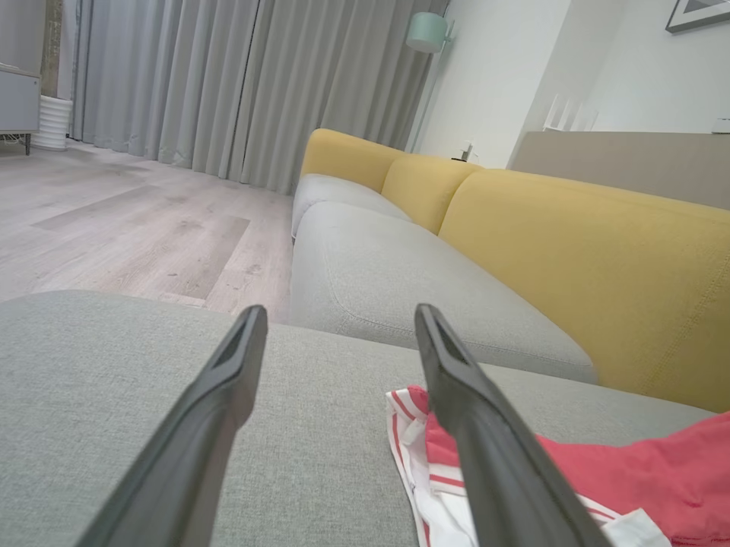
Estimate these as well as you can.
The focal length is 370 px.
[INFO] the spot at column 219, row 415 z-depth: 7 centimetres
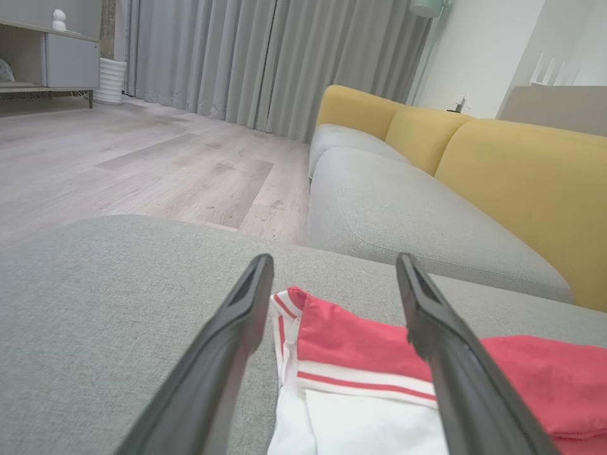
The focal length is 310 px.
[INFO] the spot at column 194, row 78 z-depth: 339 centimetres
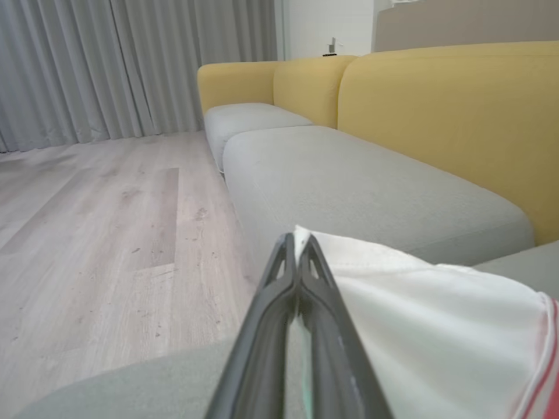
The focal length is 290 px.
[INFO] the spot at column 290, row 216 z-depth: 60 centimetres
